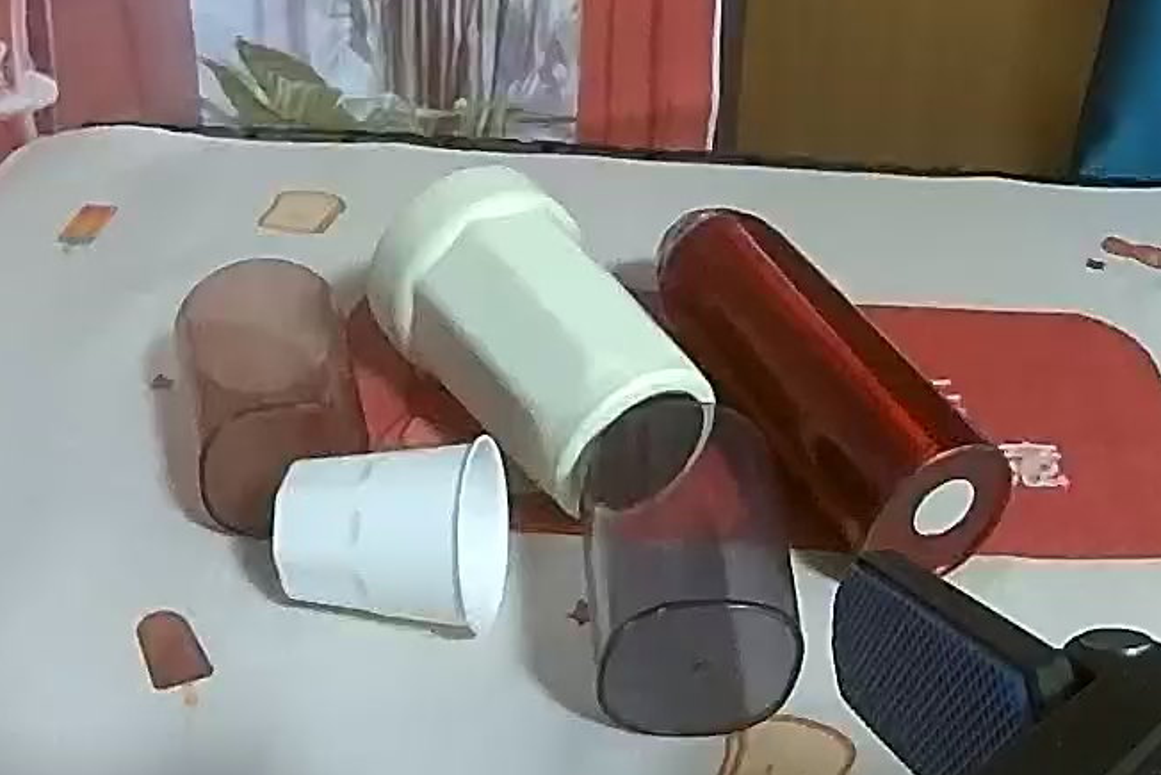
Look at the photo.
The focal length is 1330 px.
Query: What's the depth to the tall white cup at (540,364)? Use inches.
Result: 18.4 inches
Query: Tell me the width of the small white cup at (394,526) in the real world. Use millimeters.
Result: 56 millimeters
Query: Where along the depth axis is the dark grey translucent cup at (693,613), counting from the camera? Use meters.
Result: 0.383 meters
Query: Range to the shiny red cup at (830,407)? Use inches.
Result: 18.4 inches
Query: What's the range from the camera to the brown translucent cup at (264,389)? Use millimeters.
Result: 466 millimeters
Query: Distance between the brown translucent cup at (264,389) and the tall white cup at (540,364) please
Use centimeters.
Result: 9.8 centimeters
